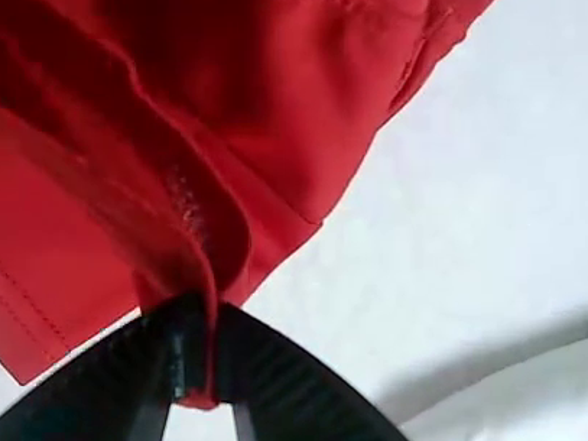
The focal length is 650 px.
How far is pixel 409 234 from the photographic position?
0.21 meters

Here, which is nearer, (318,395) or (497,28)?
(318,395)

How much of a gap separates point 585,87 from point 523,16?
0.03 metres

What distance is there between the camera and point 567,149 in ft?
0.74

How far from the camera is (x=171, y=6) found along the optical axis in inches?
6.36

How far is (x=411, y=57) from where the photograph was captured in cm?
18.3

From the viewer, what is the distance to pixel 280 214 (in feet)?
0.59

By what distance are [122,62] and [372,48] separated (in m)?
0.06

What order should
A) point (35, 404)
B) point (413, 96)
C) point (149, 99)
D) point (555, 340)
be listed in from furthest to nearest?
point (555, 340)
point (413, 96)
point (149, 99)
point (35, 404)

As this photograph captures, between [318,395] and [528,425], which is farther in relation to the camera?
[528,425]

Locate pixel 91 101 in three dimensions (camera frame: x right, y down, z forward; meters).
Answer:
(-0.051, -0.030, 0.161)

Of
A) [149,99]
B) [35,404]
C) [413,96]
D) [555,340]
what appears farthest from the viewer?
[555,340]

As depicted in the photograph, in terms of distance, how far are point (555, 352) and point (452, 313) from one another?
0.138 feet

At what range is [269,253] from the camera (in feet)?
0.61

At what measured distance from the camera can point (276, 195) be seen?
0.586ft

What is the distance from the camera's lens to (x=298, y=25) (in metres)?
0.16

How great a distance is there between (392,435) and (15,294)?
4.61 inches

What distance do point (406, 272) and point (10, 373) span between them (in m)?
0.12

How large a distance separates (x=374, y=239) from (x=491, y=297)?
5.0 cm

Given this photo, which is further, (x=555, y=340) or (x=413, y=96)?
(x=555, y=340)

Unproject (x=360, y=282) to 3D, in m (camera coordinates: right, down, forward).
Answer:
(0.021, 0.020, 0.212)

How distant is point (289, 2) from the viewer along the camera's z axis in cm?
16.2

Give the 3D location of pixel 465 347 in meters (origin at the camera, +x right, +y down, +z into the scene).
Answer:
(0.058, 0.043, 0.233)
